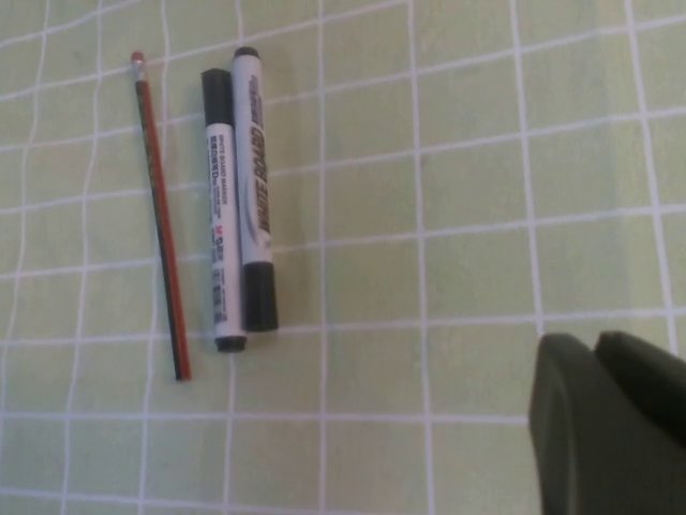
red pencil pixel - (x=159, y=215)
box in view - no
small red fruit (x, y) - not found
